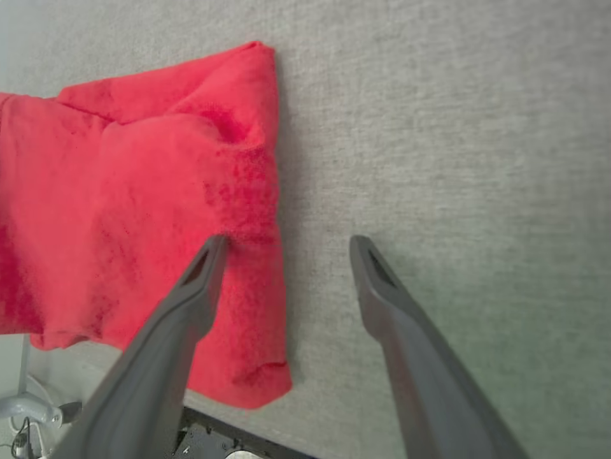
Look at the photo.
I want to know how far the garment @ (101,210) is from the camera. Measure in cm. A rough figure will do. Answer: 13
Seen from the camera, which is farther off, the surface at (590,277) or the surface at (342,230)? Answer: surface at (342,230)
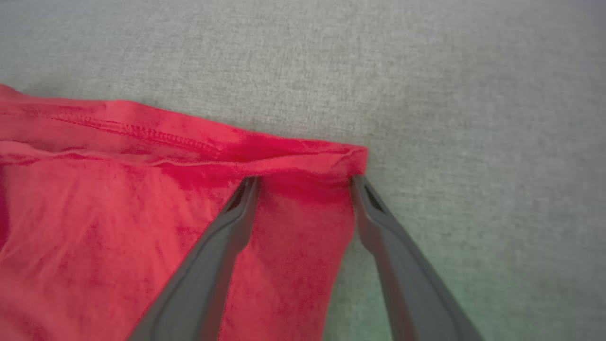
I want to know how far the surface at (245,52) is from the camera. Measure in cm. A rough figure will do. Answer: 14
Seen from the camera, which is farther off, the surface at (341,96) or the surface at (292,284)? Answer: surface at (341,96)
